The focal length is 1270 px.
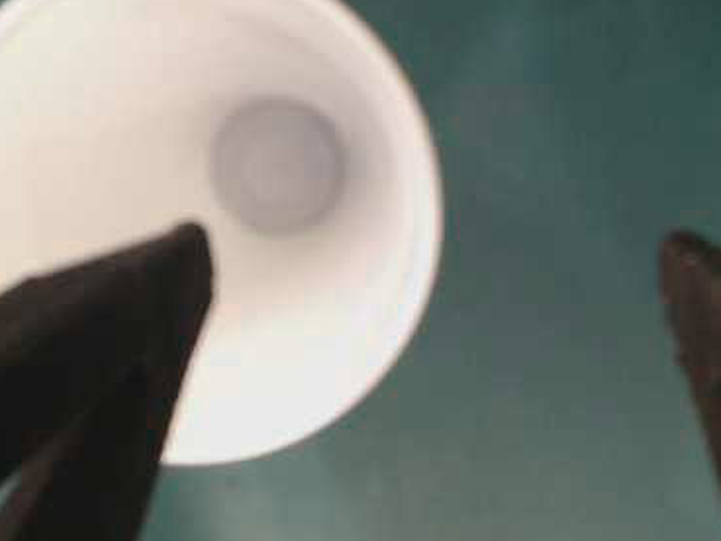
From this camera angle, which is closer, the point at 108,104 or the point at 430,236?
the point at 430,236

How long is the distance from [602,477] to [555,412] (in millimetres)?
17

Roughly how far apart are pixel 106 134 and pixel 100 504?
0.374ft

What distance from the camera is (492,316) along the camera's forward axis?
267 mm

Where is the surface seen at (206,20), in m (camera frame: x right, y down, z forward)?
(-0.026, -0.043, 0.219)

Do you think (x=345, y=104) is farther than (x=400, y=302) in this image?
Yes

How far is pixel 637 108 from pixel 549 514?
88 millimetres

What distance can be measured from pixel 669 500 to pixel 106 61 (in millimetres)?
147

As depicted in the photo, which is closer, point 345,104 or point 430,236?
point 430,236

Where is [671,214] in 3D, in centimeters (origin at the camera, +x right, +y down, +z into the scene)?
(6.4, -1.2, 26.0)

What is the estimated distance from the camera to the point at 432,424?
27.2cm

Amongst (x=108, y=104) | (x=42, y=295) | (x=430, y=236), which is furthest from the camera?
(x=108, y=104)

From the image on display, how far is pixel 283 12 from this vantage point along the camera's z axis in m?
0.204

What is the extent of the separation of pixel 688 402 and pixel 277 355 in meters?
0.090

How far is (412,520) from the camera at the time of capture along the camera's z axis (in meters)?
0.276

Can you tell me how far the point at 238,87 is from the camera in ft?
0.833

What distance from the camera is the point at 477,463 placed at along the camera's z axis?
272 millimetres

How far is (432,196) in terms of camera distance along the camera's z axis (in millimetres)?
195

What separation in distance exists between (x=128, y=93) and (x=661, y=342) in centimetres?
11.9

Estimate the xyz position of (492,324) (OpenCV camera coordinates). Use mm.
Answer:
(28, 11, 267)

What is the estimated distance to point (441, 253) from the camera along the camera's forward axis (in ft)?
0.874

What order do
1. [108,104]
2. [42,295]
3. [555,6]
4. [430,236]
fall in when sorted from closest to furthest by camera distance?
[42,295]
[430,236]
[108,104]
[555,6]

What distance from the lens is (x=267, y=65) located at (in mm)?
244
